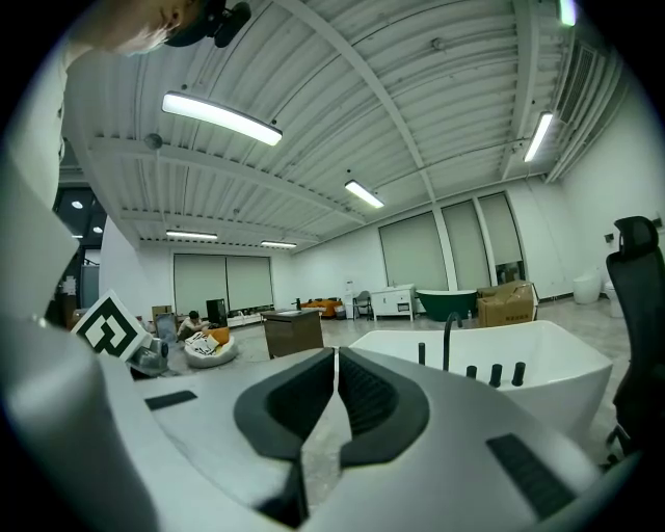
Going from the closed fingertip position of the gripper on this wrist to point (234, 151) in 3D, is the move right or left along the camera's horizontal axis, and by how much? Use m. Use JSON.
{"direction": "left", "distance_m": 1.335}

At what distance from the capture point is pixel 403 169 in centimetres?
244.9

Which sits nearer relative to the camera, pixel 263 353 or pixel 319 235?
pixel 263 353

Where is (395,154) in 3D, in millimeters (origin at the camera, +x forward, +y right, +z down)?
(2057, 934, -1822)

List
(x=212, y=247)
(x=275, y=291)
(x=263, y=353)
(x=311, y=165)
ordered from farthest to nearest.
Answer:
(x=275, y=291)
(x=212, y=247)
(x=263, y=353)
(x=311, y=165)

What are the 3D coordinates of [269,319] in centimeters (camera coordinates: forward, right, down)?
(213.0, -96.5, 72.2)

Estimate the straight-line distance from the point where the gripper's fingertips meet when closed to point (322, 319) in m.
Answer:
5.045

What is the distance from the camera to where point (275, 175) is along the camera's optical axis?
7.339 feet

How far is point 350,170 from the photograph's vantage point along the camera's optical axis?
2422 millimetres

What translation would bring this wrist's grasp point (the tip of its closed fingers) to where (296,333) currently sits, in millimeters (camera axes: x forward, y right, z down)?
(1711, -474, 720)

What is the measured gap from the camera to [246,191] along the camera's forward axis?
2476 millimetres

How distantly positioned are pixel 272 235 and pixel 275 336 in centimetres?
319.1

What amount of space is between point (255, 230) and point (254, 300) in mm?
2961

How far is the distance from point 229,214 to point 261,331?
316.6cm

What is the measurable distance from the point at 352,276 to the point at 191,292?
17.665 ft

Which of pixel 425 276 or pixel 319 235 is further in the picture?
pixel 319 235

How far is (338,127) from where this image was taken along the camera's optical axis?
1.541 m

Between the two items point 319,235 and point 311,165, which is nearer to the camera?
point 311,165

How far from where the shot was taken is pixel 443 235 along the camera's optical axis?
3370 mm

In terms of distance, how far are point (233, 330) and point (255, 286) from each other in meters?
1.972

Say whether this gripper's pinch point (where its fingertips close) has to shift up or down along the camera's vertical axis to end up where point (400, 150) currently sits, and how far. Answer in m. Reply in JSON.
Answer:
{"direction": "up", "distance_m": 1.891}

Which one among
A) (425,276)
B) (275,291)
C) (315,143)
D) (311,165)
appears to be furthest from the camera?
(275,291)

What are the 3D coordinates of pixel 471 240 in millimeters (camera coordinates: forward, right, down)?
(2967, 3154, -688)

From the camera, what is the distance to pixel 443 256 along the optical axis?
340.7 centimetres

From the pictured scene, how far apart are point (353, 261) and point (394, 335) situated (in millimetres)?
3843

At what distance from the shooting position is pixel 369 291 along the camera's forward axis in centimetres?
465.9

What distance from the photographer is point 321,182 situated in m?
2.648
